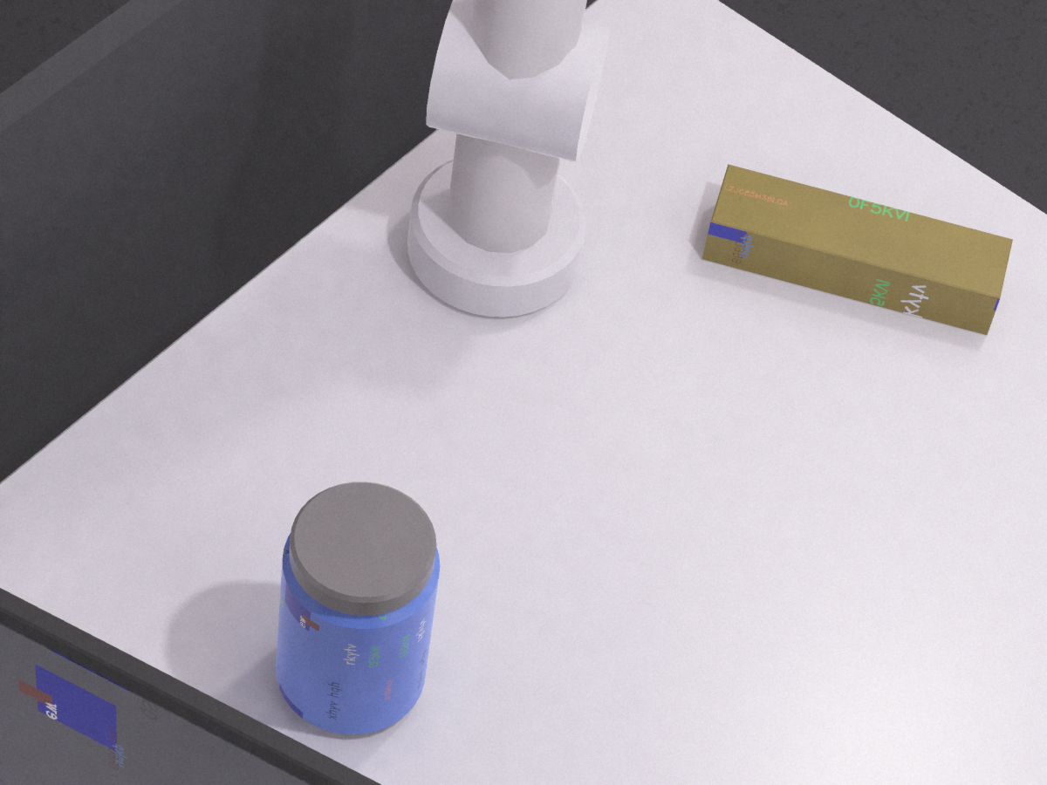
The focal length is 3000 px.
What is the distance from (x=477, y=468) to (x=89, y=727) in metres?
0.572

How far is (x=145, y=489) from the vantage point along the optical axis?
5.215ft

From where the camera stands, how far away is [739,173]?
1721 mm

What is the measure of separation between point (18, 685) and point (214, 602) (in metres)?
0.480

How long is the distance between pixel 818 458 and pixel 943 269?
13.8 centimetres

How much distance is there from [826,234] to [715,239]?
6.3cm

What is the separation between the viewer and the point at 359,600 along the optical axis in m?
1.414

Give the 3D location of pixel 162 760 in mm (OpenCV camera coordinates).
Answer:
(-127, 130, 1058)

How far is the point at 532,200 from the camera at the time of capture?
1.638 meters

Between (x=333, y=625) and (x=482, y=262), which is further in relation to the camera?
(x=482, y=262)

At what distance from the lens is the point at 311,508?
1.442 m

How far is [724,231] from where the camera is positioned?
5.579 ft

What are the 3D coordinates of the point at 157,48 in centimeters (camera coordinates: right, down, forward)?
(-20.2, -19.0, 165.4)

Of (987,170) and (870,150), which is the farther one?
(987,170)

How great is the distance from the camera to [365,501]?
1.447 meters

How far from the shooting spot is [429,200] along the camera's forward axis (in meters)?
1.685

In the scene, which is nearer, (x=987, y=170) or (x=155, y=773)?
(x=155, y=773)

